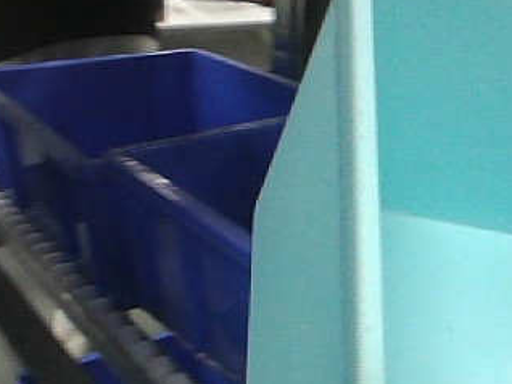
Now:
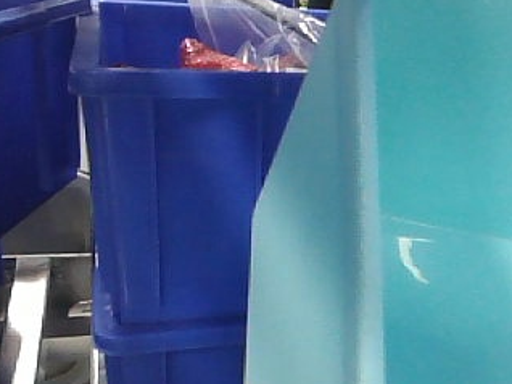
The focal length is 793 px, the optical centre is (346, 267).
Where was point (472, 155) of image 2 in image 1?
[474, 157]
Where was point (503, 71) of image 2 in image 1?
[505, 72]
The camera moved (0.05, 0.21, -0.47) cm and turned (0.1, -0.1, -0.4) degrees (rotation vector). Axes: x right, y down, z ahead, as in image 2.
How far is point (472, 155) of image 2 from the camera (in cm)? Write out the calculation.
Match in image 1: (474, 157)
Lens distortion: small
Without the rotation = (474, 157) rotated by (-0.1, 0.1, 0.4) degrees = (476, 159)
Parallax in x = 476 - 472 = 4 px, too small to triangulate
Depth ≈ 24.7 cm
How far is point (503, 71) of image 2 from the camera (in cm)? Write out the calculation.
Match in image 1: (505, 72)
Lens distortion: small
Without the rotation = (505, 72) rotated by (-0.1, 0.1, 0.4) degrees = (508, 75)
Parallax in x = 508 - 503 = 5 px, too small to triangulate
Depth ≈ 23.9 cm
